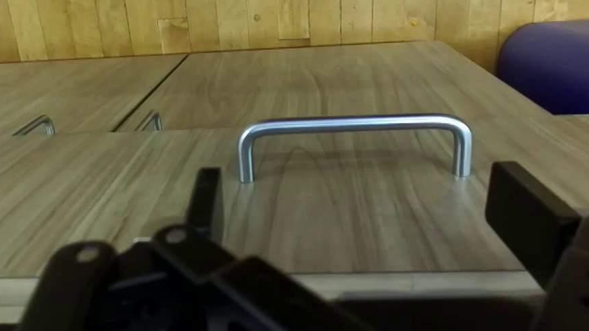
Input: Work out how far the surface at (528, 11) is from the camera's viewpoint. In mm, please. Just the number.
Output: 907
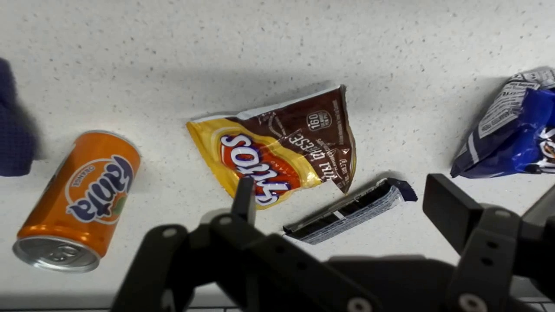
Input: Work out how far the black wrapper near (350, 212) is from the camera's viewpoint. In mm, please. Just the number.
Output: 344
